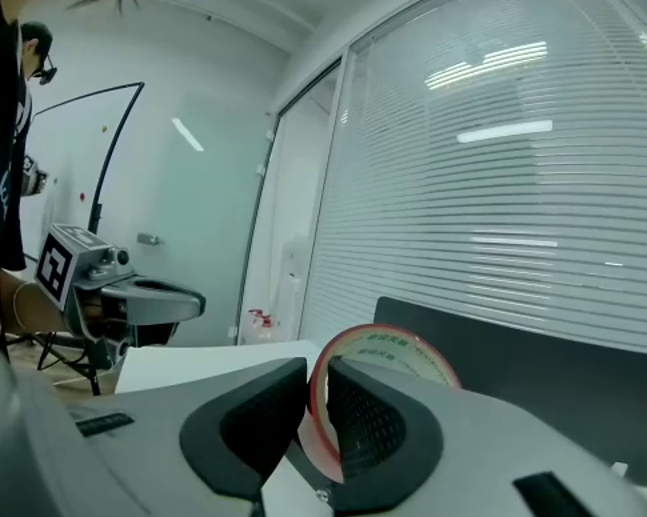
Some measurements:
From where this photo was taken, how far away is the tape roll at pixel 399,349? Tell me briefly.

About 12.7 cm.

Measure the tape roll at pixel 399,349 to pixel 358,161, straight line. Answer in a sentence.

I'd say 72.1 cm.

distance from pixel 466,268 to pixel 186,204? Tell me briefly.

168.5 cm or so.

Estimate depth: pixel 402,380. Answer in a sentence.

The camera is 7.7 cm from pixel 402,380.

